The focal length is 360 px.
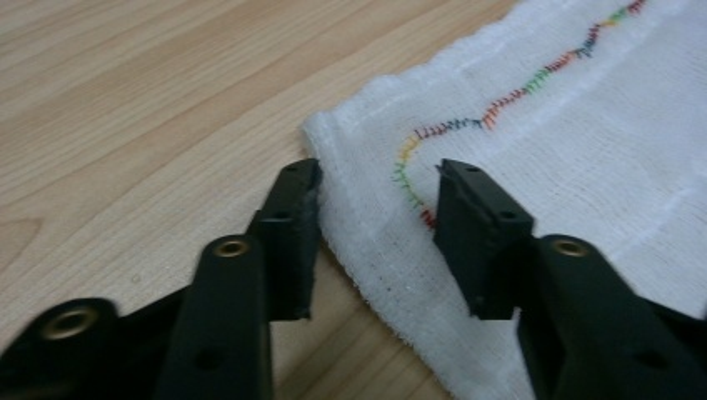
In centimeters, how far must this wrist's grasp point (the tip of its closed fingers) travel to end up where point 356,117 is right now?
2.1

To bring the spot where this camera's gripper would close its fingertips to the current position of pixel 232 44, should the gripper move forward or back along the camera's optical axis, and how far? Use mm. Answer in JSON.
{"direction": "forward", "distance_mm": 30}

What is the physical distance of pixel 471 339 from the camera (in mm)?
85

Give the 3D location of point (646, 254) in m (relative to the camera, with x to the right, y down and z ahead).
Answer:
(0.078, 0.014, 0.096)

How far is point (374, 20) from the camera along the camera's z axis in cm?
14.7

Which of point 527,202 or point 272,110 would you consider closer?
point 527,202

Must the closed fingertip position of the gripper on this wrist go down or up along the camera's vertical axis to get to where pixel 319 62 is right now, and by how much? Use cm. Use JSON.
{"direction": "up", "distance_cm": 4.7}

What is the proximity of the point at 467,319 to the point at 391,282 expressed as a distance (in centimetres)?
2.0

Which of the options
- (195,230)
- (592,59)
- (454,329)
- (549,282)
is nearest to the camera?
(549,282)

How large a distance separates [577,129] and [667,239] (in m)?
0.039

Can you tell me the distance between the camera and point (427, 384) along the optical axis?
0.284ft

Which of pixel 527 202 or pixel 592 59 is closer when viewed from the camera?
pixel 527 202

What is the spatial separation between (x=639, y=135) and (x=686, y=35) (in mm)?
78

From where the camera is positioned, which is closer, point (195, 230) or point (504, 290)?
point (504, 290)

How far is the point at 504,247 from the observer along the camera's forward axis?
73 mm

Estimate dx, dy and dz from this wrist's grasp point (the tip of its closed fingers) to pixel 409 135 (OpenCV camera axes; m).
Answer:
(0.012, -0.015, 0.000)

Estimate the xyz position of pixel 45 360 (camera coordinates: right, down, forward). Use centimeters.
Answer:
(-4.3, 2.3, 5.0)

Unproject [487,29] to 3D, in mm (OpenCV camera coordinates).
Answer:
(55, -70, 147)

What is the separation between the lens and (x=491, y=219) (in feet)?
0.244

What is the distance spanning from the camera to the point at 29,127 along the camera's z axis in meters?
0.119

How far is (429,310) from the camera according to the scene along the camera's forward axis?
0.287 ft

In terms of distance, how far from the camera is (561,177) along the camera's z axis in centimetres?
10.5

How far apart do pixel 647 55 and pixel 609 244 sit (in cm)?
9.6

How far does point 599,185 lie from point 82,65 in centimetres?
17.7

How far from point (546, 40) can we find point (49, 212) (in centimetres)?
18.6

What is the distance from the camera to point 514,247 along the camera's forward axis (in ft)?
0.238

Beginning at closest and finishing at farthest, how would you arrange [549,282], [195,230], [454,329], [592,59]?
[549,282], [454,329], [195,230], [592,59]
